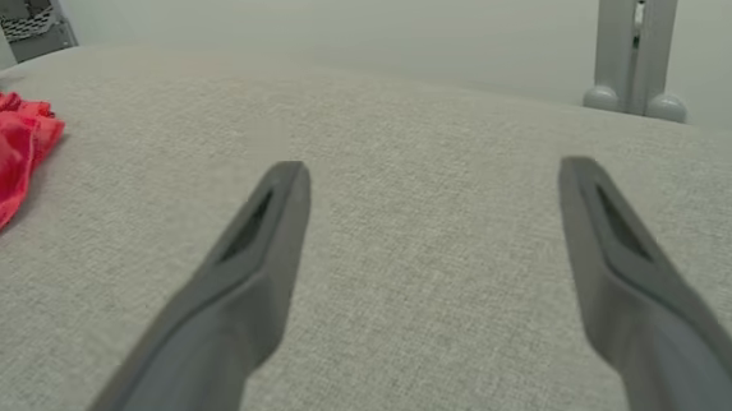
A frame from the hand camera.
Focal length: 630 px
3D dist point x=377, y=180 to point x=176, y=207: 10.8 centimeters
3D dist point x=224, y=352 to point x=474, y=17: 68.9 centimeters
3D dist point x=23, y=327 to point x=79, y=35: 99.8 centimeters
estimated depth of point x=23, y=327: 29.4 centimeters
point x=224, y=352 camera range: 7.8 centimeters
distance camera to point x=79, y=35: 114.6 centimeters
